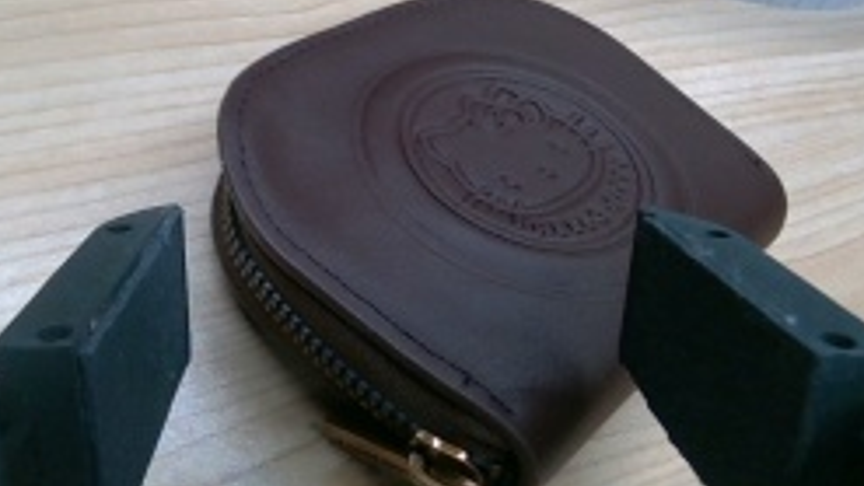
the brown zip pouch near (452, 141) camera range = 5.5 in
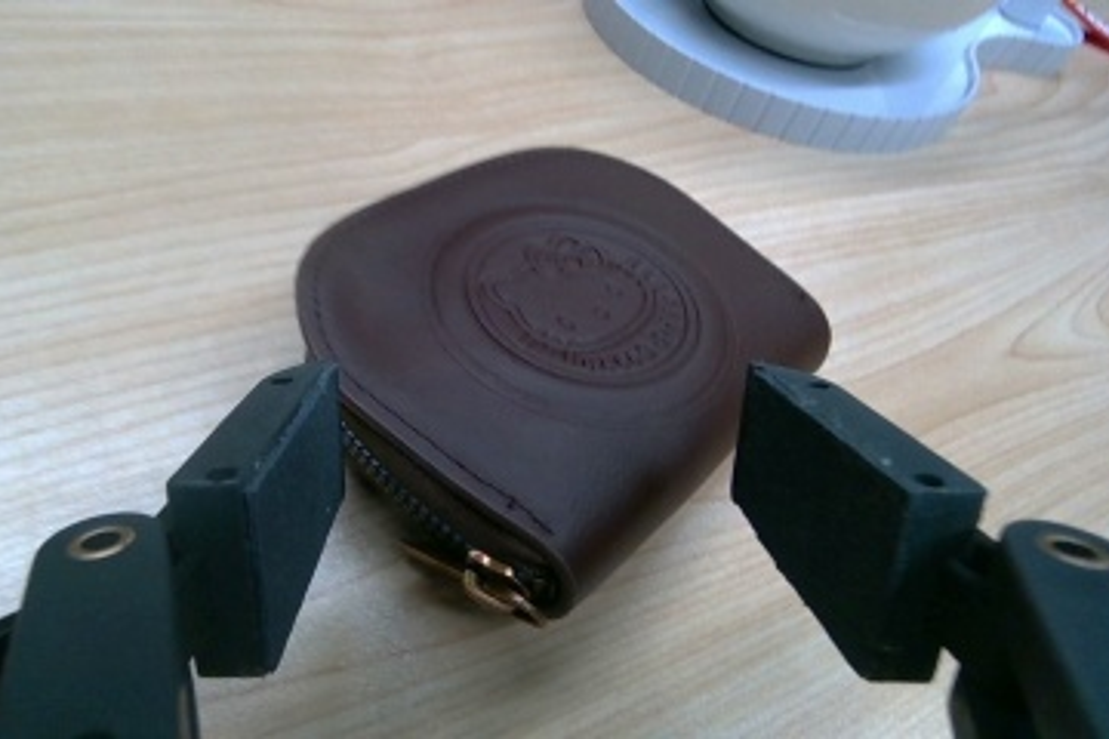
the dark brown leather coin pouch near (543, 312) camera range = 5.3 in
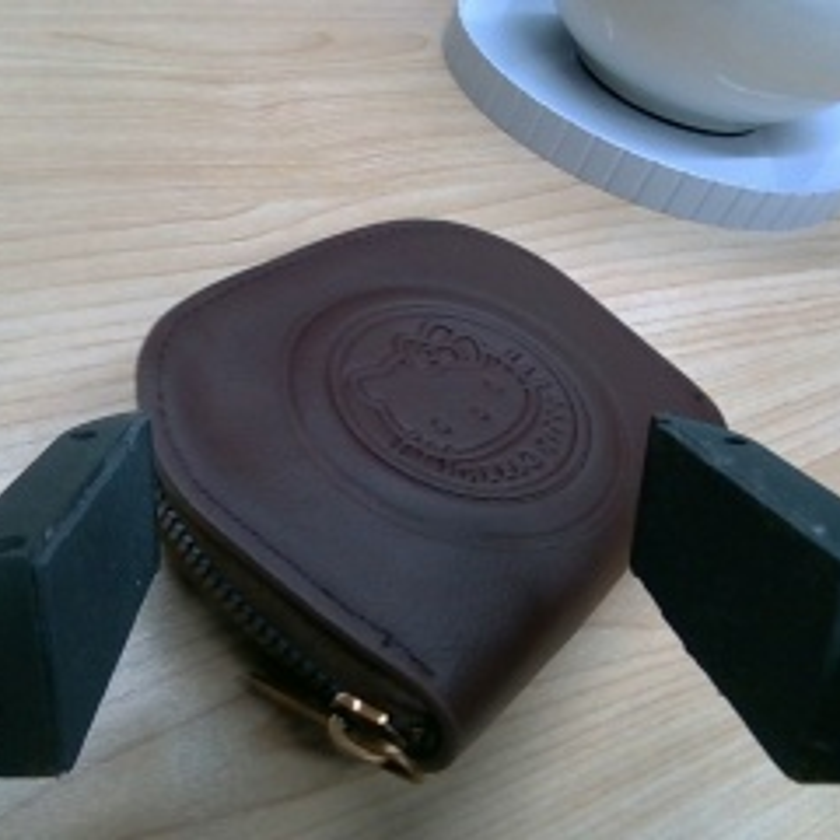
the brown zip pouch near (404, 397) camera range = 5.3 in
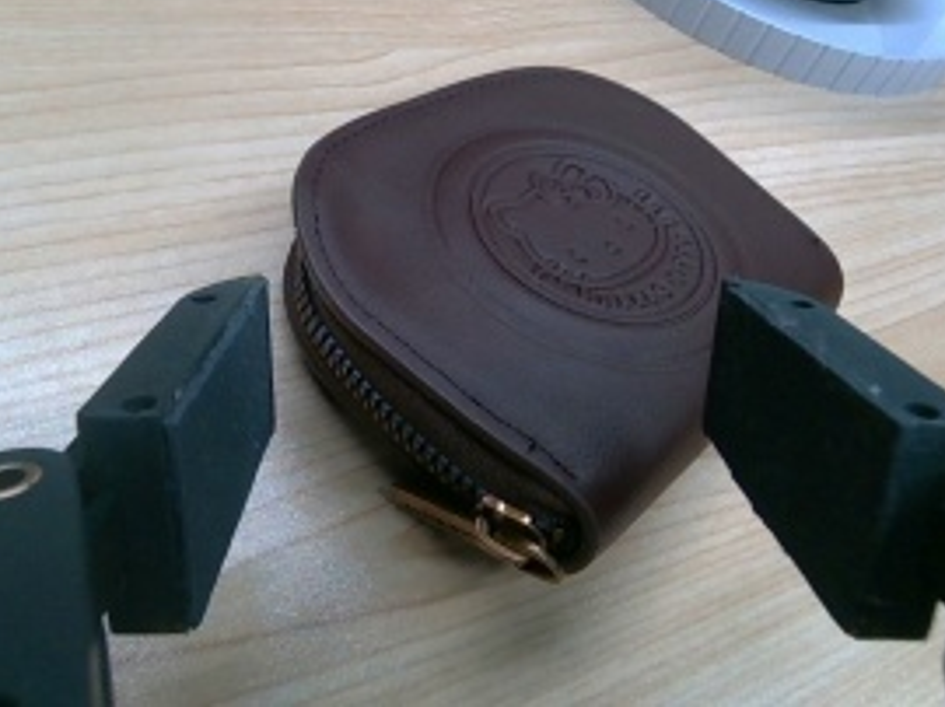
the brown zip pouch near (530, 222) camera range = 5.6 in
